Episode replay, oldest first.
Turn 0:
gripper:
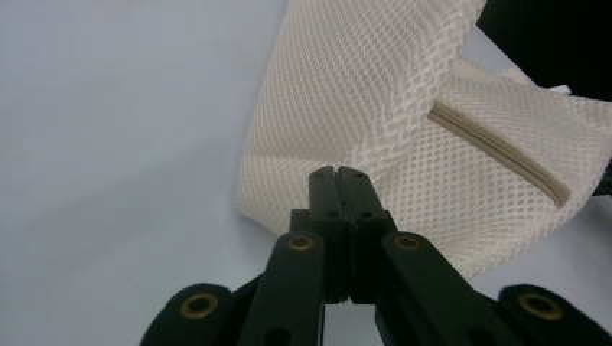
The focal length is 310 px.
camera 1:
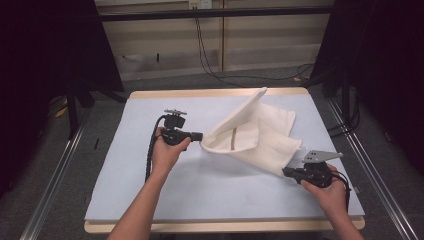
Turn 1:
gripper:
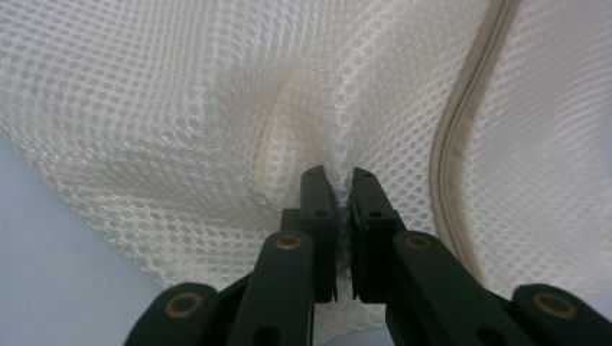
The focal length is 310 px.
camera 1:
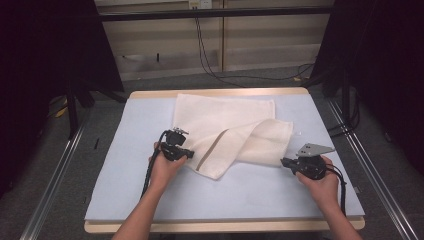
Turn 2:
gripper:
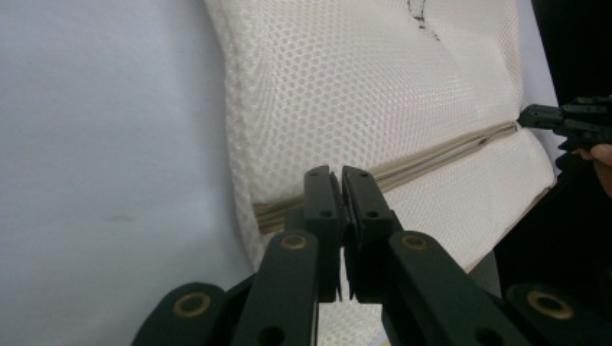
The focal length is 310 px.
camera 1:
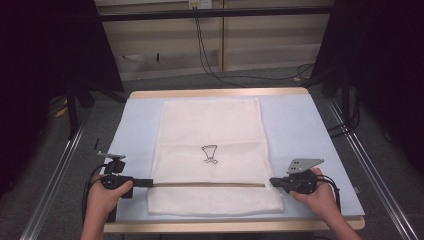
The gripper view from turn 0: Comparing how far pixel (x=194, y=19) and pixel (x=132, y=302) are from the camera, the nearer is pixel (x=132, y=302).
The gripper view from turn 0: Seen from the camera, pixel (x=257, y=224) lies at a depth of 19.7 centimetres.
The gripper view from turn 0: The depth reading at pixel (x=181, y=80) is 22.1 centimetres.
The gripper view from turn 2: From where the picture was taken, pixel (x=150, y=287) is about 10.9 centimetres away.
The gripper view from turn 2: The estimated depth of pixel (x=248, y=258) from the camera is 12.1 centimetres.
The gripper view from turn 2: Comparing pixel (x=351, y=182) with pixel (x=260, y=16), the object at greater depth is pixel (x=260, y=16).
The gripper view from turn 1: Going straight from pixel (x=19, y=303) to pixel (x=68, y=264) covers 2.0 centimetres.
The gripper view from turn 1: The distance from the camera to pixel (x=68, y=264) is 12.8 centimetres.
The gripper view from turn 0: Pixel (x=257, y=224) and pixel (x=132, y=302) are 7.7 centimetres apart.
